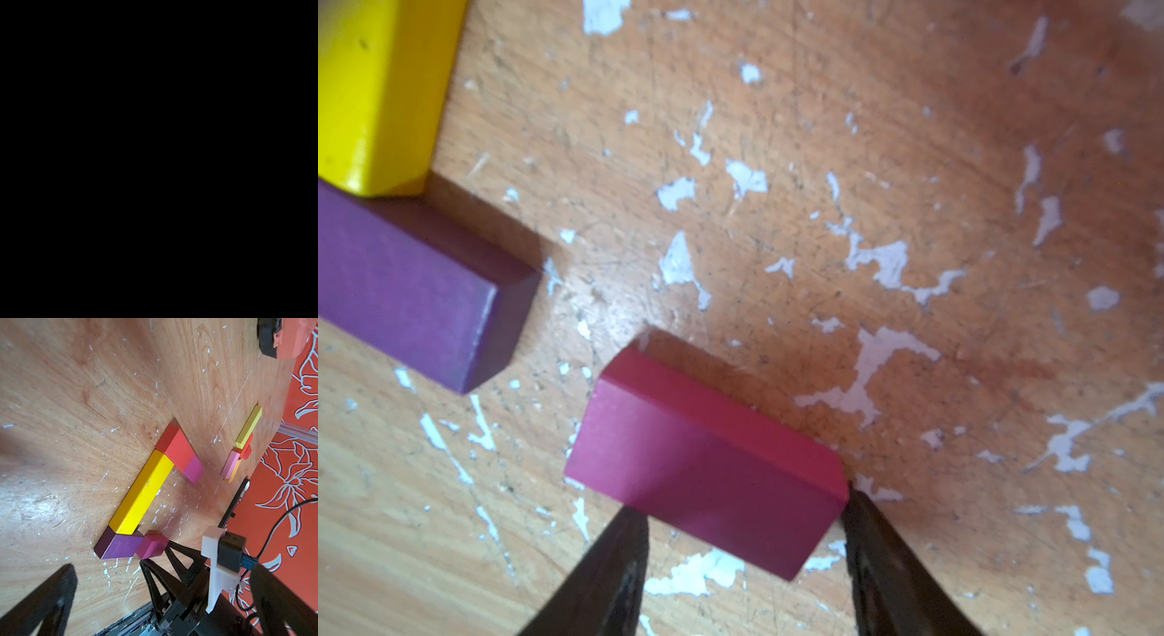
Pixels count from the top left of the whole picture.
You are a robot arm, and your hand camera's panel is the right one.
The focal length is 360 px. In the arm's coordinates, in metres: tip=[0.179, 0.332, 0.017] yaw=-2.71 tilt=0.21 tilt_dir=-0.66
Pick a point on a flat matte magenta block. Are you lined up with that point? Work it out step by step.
Flat matte magenta block: pixel (705, 456)
Where the gripper would land: (749, 515)
Offset right in the picture ≈ -0.010 m
Offset up in the picture ≈ 0.024 m
Picture right, in the arm's axes = (cos(yaw), sin(yaw)) = (cos(-2.71), sin(-2.71)) = (-0.908, -0.418)
Picture up, in the arm's axes = (-sin(yaw), cos(yaw)) = (0.418, -0.908)
Move = offset right × picture right + offset up × picture up = -0.010 × (-0.908, -0.418) + 0.024 × (0.418, -0.908) = (0.019, -0.018) m
Target = tip + move = (0.179, 0.332) + (0.019, -0.018) = (0.198, 0.314) m
Length of the move = √(0.019² + (-0.018)²) = 0.026 m
Lined up (within 0.02 m)? 0.026 ≥ 0.02, so no
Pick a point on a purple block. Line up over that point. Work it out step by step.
Purple block: pixel (375, 276)
Where the gripper would land: (749, 515)
Offset right in the picture ≈ -0.079 m
Offset up in the picture ≈ 0.061 m
Picture right, in the arm's axes = (cos(yaw), sin(yaw)) = (cos(-2.71), sin(-2.71)) = (-0.908, -0.418)
Picture up, in the arm's axes = (-sin(yaw), cos(yaw)) = (0.418, -0.908)
Move = offset right × picture right + offset up × picture up = -0.079 × (-0.908, -0.418) + 0.061 × (0.418, -0.908) = (0.097, -0.022) m
Target = tip + move = (0.179, 0.332) + (0.097, -0.022) = (0.276, 0.310) m
Length of the move = √(0.097² + (-0.022)²) = 0.099 m
Lined up already (within 0.02 m)? 0.099 ≥ 0.02, so no
